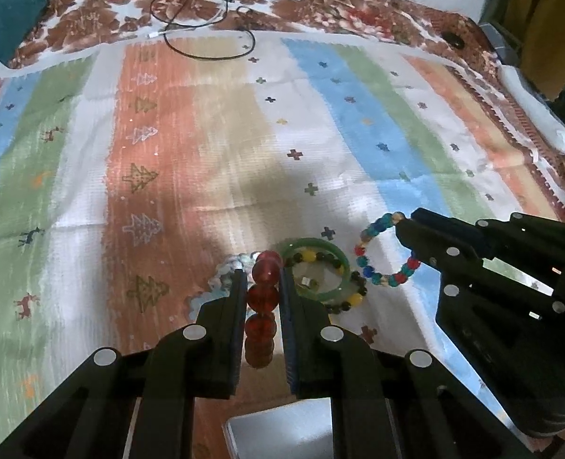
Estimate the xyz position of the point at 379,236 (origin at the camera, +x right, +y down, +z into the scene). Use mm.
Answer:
(111, 9, 319)

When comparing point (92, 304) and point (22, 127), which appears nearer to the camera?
point (92, 304)

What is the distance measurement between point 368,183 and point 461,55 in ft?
2.776

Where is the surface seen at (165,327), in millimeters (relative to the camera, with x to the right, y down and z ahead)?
(-99, 86, 226)

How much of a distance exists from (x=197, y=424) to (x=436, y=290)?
28.0 centimetres

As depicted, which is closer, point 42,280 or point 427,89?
point 42,280

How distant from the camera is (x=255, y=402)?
215 mm

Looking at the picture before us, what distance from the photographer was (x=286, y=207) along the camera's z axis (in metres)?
0.316

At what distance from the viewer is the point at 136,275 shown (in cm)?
24.3

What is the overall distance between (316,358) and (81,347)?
23.1cm

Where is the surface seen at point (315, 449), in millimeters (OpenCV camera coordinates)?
(32, 190, 196)

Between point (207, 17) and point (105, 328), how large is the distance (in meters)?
0.646

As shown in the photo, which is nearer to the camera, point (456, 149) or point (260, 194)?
point (260, 194)

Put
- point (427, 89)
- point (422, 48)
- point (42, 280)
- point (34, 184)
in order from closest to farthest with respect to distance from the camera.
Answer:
point (42, 280) → point (34, 184) → point (427, 89) → point (422, 48)

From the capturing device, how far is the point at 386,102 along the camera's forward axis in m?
0.470

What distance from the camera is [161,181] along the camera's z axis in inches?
11.76

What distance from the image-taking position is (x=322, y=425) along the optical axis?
0.685 ft

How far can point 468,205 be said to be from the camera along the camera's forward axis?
0.384 metres

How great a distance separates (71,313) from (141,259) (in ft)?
0.291

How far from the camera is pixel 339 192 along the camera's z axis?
0.338 meters

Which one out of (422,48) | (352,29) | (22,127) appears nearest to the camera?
(22,127)

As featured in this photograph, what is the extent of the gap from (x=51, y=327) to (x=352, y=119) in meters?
0.471

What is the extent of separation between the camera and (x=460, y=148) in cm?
46.0
